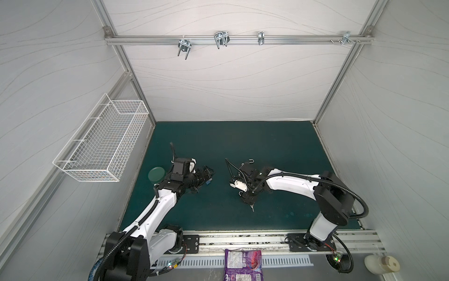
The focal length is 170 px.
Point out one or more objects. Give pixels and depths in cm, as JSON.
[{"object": "purple snack bag", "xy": [240, 265], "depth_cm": 68.6}, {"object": "white cable duct", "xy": [164, 264], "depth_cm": 70.7}, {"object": "white wire basket", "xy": [101, 149], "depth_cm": 69.6}, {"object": "metal ring clamp", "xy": [261, 40], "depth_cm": 79.9}, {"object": "aluminium base rail", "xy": [215, 242], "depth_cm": 76.5}, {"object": "aluminium top rail", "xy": [110, 40], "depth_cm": 78.2}]
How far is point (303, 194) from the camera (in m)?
0.539
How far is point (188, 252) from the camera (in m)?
0.725
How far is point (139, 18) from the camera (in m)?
0.779
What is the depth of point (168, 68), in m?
0.960
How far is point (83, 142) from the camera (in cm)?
62.5
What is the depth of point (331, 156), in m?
1.120
